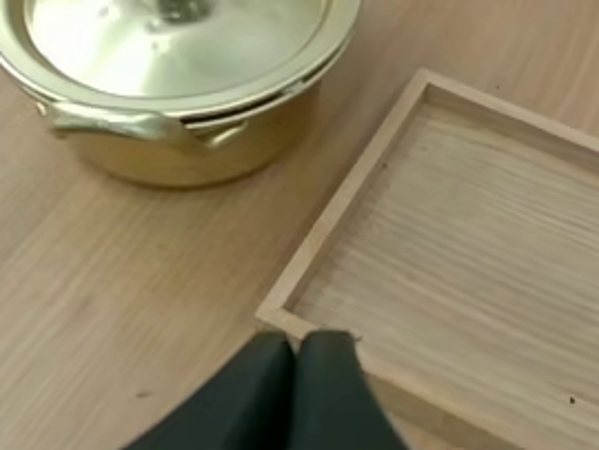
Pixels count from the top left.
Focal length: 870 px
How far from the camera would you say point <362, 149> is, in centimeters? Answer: 43.2cm
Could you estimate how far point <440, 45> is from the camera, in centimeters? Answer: 47.4cm
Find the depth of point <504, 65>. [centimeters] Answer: 46.6cm
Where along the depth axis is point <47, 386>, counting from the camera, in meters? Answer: 0.365m
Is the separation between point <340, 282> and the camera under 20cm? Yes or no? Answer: No
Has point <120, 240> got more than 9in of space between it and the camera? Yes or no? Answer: Yes
